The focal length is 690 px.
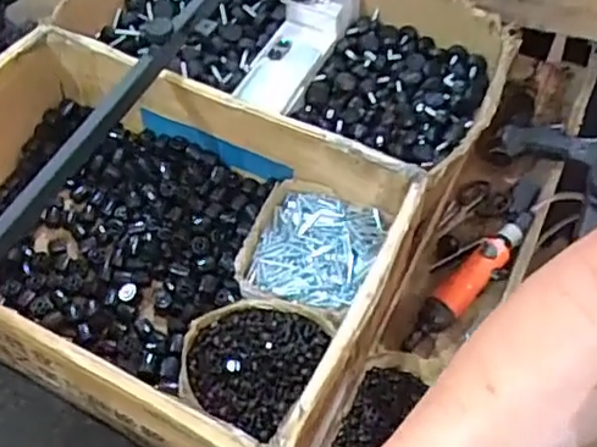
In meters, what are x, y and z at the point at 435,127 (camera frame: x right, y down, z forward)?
(0.184, -0.130, 0.942)

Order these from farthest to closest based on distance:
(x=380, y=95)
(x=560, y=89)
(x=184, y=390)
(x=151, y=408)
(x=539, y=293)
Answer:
(x=560, y=89) > (x=380, y=95) > (x=184, y=390) > (x=151, y=408) > (x=539, y=293)

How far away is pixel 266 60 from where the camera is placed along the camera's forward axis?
38.70 inches

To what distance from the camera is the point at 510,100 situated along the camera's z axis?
106.1 cm

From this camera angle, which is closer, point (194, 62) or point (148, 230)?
point (148, 230)

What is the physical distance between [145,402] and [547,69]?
870mm

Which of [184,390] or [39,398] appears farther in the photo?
[39,398]

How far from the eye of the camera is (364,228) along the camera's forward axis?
799 millimetres

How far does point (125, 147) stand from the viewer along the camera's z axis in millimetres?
925

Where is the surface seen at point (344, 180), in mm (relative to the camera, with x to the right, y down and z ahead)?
(53, -50, 796)

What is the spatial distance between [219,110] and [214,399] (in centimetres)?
33.1

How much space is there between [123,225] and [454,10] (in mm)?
567

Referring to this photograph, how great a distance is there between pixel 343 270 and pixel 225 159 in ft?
0.747

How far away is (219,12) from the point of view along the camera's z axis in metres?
1.098

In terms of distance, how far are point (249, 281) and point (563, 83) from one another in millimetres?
657

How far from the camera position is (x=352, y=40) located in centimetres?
102.2

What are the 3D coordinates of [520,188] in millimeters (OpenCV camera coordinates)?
(307, -49, 978)

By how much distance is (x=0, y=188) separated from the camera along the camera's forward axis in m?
0.912

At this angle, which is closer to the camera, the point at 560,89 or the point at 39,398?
the point at 39,398

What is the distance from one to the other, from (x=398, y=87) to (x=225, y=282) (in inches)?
15.66

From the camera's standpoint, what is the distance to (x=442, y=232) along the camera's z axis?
0.952 metres

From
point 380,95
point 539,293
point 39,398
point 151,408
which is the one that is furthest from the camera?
point 380,95

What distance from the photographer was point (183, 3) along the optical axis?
1.105 meters
